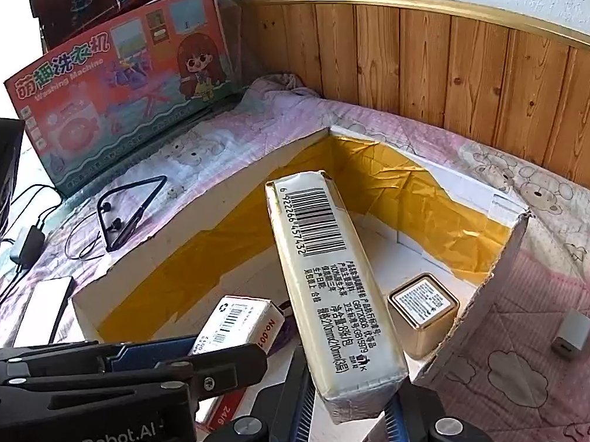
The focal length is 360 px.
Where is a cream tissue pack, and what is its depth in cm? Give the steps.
Location: (328, 289)
Endpoints: (292, 308), (376, 282)
Apparent span = √((376 - 292)² + (308 - 282)²) = 88 px
True span ≈ 2.4 cm
Depth = focal length × true span / apparent span = 360 × 2.4 / 88 = 9.8 cm
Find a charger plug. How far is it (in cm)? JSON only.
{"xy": [572, 330], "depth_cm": 29.4}
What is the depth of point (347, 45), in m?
0.576
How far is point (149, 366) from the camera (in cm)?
15.1
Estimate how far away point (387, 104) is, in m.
0.616
